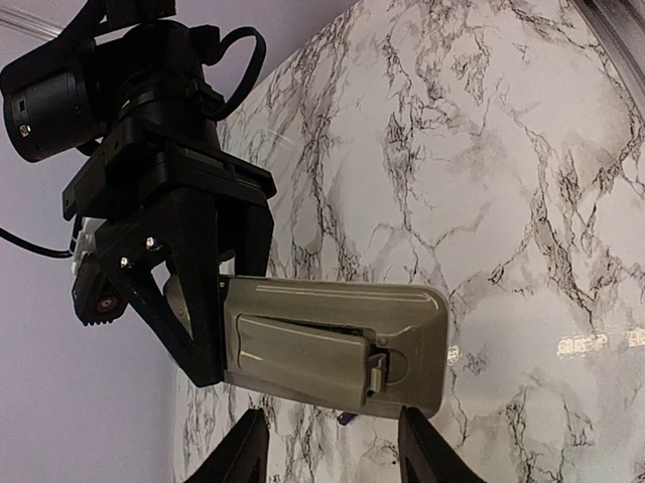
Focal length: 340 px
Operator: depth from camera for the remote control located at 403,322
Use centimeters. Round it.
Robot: 10 centimeters
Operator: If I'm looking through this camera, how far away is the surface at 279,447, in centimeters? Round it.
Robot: 32 centimeters
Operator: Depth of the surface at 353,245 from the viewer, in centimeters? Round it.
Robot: 32 centimeters
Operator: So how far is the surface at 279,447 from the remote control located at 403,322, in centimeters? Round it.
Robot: 30 centimeters
